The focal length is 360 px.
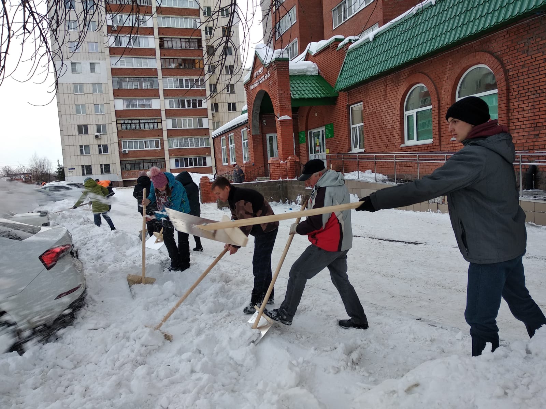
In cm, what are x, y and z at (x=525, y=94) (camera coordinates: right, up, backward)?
(550, 240, -781)

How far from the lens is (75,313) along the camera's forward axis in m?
3.85

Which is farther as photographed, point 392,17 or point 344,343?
point 392,17

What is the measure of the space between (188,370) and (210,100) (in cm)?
4361

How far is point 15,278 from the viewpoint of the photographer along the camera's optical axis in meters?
3.28

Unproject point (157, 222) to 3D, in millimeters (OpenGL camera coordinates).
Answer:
(-2241, -347, -6941)

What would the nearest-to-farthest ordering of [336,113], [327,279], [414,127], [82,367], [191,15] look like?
[82,367]
[327,279]
[414,127]
[336,113]
[191,15]

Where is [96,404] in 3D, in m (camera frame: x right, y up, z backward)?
(-1.24, -1.41, -2.52)

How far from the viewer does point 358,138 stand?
13.6m

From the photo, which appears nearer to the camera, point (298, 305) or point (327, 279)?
point (298, 305)

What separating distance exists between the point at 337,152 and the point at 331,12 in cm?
945

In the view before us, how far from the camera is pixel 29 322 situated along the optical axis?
3.27m

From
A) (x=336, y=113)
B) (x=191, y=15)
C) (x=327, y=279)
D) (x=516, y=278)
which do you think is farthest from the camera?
(x=191, y=15)

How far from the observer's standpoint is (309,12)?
22.2 meters

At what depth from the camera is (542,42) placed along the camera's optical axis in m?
7.38

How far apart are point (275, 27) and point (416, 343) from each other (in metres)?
3.27

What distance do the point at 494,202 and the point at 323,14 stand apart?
21.0 m

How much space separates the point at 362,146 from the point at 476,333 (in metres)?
11.7

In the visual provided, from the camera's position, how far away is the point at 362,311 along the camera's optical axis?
11.8ft

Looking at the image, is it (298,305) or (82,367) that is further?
(298,305)

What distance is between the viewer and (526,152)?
7.79 meters

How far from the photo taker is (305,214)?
243 cm

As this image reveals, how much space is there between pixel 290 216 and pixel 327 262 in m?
1.23
